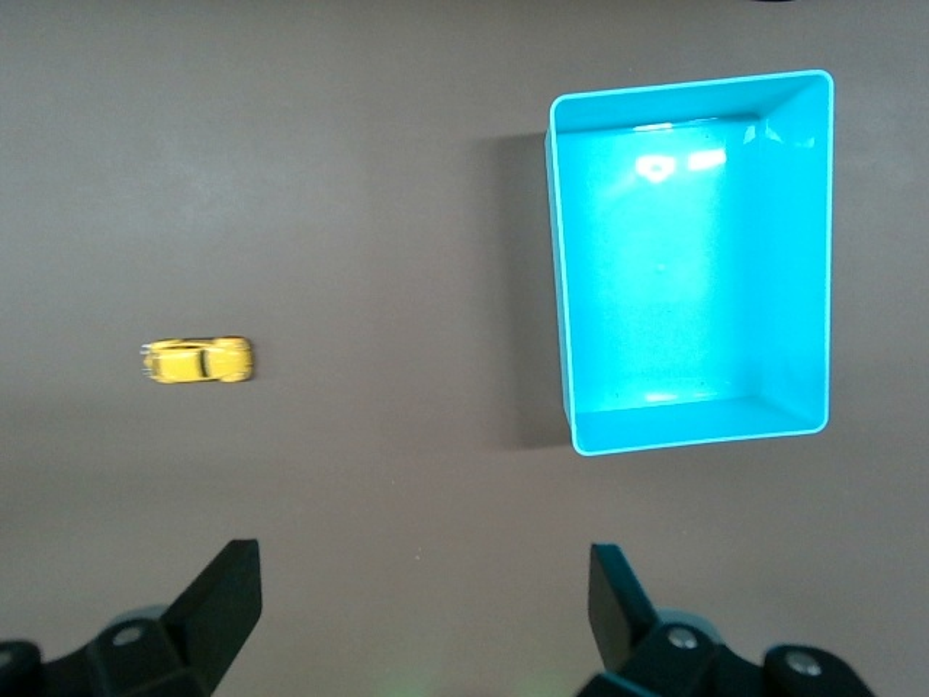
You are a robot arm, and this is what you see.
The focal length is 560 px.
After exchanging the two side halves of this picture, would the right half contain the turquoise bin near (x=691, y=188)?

no

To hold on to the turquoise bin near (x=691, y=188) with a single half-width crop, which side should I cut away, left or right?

left

